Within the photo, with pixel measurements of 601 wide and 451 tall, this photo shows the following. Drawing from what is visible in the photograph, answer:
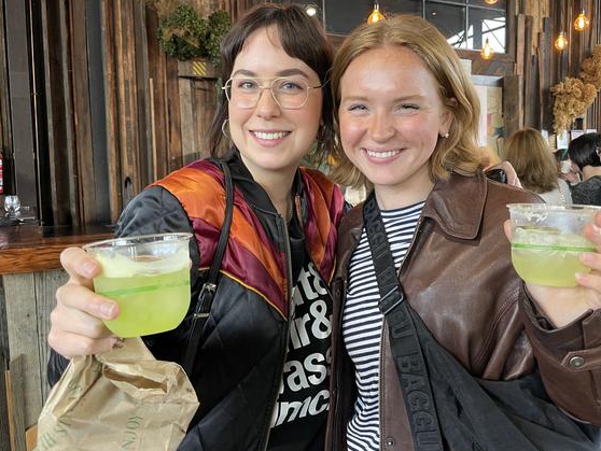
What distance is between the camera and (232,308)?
1.30m

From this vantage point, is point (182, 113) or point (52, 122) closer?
point (52, 122)

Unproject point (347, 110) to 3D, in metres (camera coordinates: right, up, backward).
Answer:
(0.13, 0.32, -1.50)

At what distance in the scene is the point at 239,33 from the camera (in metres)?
1.59

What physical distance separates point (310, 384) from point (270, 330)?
241 mm

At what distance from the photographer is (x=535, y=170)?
4007 mm

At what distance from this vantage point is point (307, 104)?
1568mm

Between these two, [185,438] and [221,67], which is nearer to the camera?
[185,438]

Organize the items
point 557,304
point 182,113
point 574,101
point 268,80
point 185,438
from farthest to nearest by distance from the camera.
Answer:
point 574,101, point 182,113, point 268,80, point 185,438, point 557,304

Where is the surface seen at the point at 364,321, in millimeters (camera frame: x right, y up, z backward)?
(164, -245, -1401)

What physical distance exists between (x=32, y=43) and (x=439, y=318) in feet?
17.6

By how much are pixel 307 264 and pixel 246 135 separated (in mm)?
410

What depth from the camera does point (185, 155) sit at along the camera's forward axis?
6333 mm

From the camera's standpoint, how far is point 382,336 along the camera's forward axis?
131 centimetres

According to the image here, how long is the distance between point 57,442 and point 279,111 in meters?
0.98

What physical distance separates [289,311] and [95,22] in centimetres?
474

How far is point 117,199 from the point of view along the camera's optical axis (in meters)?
5.38

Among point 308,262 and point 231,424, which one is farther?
point 308,262

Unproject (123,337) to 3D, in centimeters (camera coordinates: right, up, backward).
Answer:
(-32, -20, -98)

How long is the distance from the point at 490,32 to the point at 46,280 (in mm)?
8439

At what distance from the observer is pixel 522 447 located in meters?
1.06

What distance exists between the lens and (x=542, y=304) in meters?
1.06

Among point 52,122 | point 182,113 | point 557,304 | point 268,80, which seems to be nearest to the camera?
point 557,304
